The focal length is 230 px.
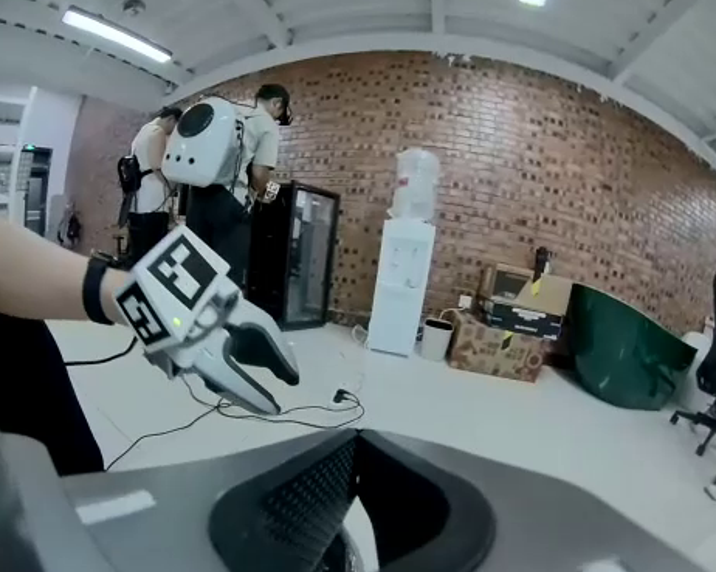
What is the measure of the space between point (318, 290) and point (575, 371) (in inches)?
85.19

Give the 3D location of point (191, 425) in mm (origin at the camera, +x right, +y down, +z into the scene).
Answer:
(-594, 475, 630)

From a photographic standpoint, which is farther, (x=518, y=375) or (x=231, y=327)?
(x=518, y=375)

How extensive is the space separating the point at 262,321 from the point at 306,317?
162.8 cm

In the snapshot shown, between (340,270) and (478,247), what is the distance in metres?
1.118

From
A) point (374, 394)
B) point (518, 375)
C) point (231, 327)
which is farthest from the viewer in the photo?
point (518, 375)

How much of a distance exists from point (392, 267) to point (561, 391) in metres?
1.419

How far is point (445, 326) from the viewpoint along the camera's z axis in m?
1.631

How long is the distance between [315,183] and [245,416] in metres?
1.799

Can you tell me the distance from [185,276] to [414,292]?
53.17 inches

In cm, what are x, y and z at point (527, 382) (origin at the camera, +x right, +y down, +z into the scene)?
(114.5, 61.8, 127.1)

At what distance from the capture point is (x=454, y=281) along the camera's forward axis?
1751 millimetres

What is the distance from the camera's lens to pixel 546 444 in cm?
69.7

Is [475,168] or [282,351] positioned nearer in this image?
[282,351]

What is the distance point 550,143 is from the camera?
1.413m

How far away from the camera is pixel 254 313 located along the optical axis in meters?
0.248

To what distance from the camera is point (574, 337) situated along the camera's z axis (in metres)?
1.316

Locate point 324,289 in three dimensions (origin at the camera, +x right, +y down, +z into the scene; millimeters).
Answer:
(-276, 23, 1923)

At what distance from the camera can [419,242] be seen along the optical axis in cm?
137.8

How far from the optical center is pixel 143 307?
13.8cm

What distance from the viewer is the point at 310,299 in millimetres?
1858

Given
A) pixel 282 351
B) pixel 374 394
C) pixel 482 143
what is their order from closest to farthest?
1. pixel 282 351
2. pixel 374 394
3. pixel 482 143

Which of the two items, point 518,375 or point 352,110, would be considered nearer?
point 518,375
